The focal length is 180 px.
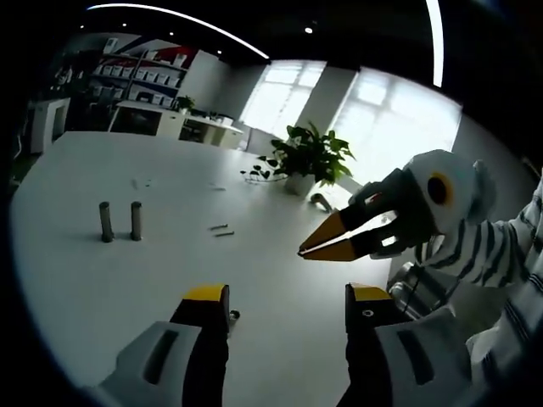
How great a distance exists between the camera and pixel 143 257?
211mm

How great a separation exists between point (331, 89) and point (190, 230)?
3.006 m

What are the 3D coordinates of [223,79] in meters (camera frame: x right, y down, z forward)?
(-1.814, -3.867, 4.176)

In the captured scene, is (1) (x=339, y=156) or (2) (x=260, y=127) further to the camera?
(2) (x=260, y=127)

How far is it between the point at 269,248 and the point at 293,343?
229 mm

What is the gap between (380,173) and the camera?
2.120 m

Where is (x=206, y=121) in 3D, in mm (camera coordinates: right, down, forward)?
(-1354, -1503, 2685)

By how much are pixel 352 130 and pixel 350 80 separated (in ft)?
2.961

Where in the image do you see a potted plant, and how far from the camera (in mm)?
[309,158], 789 mm

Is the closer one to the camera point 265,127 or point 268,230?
point 268,230

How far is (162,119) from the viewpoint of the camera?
1985 mm

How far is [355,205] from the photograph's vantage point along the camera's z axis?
159 millimetres

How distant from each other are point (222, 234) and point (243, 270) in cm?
10.2

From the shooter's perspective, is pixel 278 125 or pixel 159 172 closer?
pixel 159 172

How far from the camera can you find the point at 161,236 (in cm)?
27.0

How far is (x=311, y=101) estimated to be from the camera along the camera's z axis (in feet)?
8.573

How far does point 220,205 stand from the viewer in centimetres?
46.4

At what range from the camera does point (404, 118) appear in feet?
6.005
